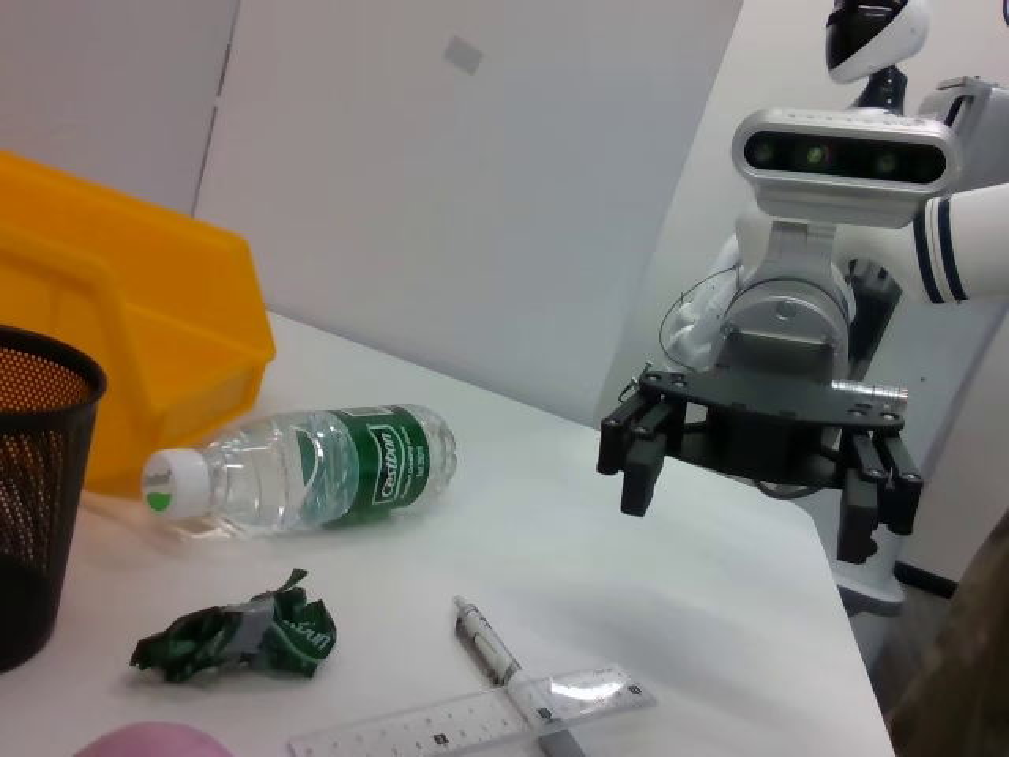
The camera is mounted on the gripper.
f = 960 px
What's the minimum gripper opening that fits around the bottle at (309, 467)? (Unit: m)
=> I'd say 0.062 meters.
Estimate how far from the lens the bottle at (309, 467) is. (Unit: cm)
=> It's about 47.9 centimeters away.
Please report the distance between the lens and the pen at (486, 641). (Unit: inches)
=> It's roughly 17.5 inches from the lens.
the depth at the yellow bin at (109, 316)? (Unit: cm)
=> About 43.4 centimeters from the camera.
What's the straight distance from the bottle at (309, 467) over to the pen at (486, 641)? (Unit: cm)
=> ~12.2 centimeters
